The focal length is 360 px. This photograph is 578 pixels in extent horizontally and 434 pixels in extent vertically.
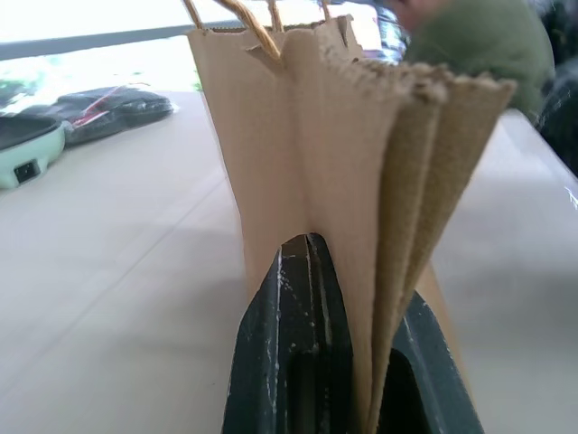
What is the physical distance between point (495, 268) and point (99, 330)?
0.886 feet

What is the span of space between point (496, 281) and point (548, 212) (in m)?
0.141

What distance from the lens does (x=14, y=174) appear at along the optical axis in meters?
0.380

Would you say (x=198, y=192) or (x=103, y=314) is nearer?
(x=103, y=314)

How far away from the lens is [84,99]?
20.07 inches

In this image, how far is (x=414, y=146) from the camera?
2.06 inches

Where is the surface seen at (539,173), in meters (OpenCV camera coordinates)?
(0.292, -0.049, 0.415)

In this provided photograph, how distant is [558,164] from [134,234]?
0.494 metres

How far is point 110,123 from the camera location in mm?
513

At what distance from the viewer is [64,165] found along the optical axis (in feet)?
1.422

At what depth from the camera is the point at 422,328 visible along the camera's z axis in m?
0.063

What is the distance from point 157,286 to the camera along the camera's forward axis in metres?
0.248

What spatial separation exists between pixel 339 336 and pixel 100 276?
0.806ft

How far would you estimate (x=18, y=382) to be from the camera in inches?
7.27

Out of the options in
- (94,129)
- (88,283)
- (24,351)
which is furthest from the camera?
(94,129)

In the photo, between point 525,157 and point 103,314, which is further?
point 525,157

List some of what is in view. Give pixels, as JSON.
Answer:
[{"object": "paper", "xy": [343, 135]}]

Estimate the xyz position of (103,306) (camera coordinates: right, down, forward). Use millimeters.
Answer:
(-123, 60, 231)
